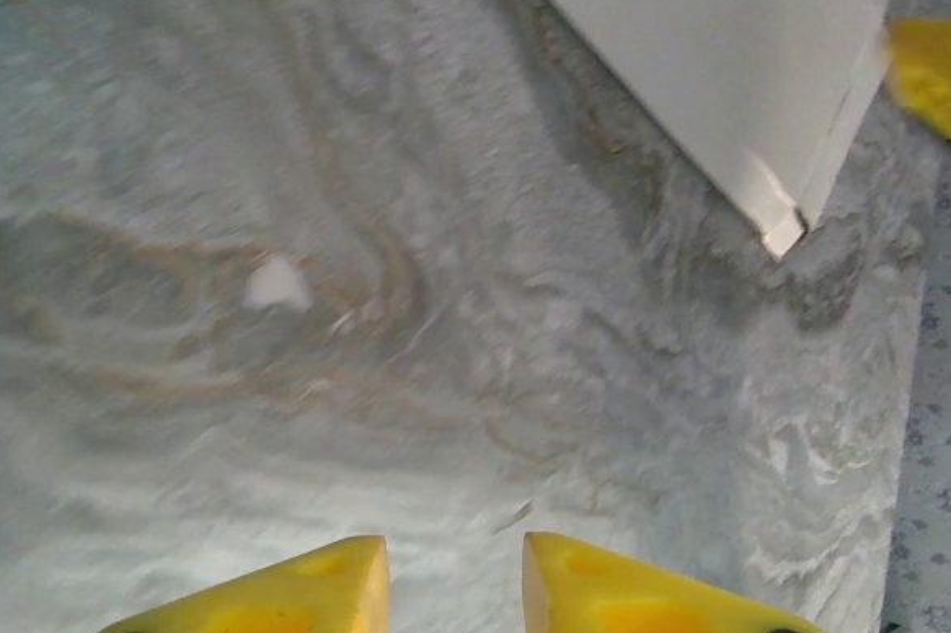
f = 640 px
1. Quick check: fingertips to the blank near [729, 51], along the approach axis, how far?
The blank near [729, 51]: 30.7 centimeters.
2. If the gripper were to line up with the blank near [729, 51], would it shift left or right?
right
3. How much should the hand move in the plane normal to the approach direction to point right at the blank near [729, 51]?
Go 15.0 centimeters to the right and 5.9 centimeters up.
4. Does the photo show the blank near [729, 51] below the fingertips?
No.
